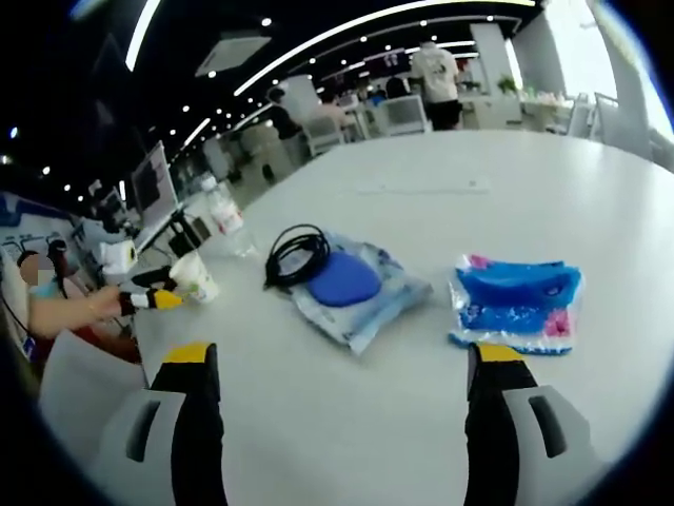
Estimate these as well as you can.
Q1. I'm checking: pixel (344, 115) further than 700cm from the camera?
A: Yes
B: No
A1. B

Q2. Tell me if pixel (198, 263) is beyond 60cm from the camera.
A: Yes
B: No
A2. B

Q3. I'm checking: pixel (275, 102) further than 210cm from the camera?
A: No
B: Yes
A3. B

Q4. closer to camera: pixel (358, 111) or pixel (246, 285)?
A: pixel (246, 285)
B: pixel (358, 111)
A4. A

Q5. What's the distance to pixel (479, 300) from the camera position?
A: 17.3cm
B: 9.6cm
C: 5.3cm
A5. A

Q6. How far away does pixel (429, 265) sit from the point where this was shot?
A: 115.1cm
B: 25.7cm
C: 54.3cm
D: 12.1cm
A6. B

